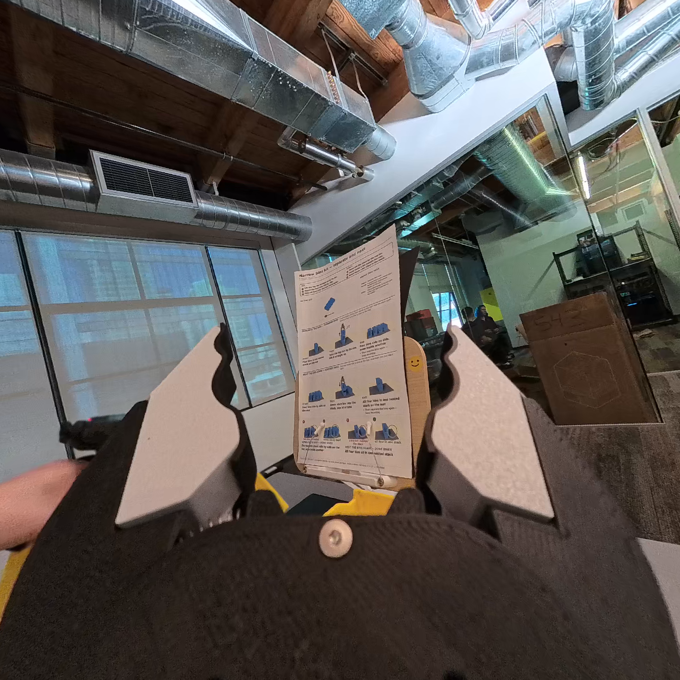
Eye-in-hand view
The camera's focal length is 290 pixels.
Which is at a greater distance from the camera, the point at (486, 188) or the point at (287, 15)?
point at (486, 188)
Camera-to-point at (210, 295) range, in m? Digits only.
3.38
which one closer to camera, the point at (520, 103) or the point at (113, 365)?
point at (520, 103)
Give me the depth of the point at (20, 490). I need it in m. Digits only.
0.27
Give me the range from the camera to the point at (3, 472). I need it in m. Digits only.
2.00
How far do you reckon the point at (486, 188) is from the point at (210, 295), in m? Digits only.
4.32
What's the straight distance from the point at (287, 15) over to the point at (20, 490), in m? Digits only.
2.73
